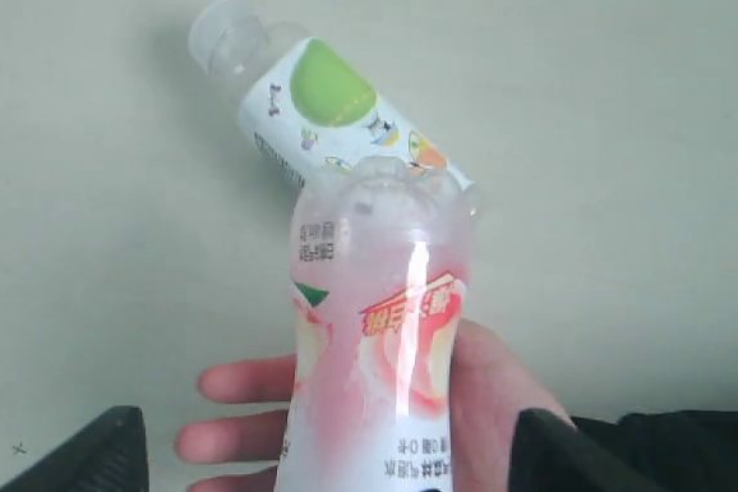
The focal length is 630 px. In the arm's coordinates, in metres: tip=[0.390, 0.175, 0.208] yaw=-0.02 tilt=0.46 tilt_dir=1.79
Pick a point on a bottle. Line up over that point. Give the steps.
Bottle: at (308, 110)
Where the gripper would land: (367, 373)
Error right in the picture ≈ -0.029 m
Error up in the picture ≈ 0.133 m
Picture right, in the arm's axes = (cos(yaw), sin(yaw)) = (cos(-0.02), sin(-0.02)) = (1.000, -0.020)
Picture up, in the arm's axes = (-sin(yaw), cos(yaw)) = (0.020, 1.000)
Move = error right × picture right + error up × picture up = -0.029 × (1.000, -0.020) + 0.133 × (0.020, 1.000) = (-0.026, 0.134) m
New position = tip + move = (0.390, 0.175) + (-0.026, 0.134) = (0.364, 0.309) m
Length of the move = √((-0.026)² + 0.134²) = 0.136 m
Lined up before moving (within 0.02 m)? 0.136 ≥ 0.02, so no
